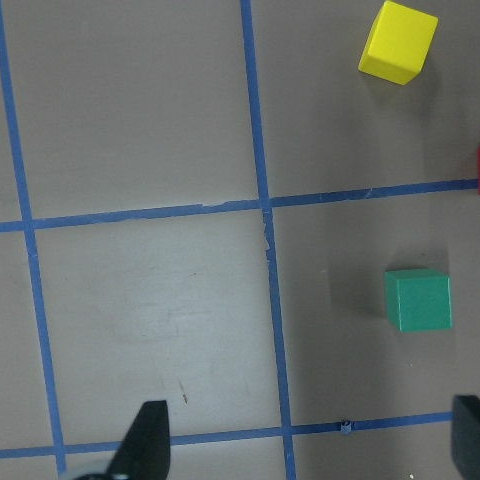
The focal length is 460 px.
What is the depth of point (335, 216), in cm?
46.3
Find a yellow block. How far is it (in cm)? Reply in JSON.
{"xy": [402, 30], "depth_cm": 40.0}
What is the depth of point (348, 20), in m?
0.45
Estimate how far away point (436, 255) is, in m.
0.47
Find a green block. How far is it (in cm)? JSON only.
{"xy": [418, 292], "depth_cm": 42.4}
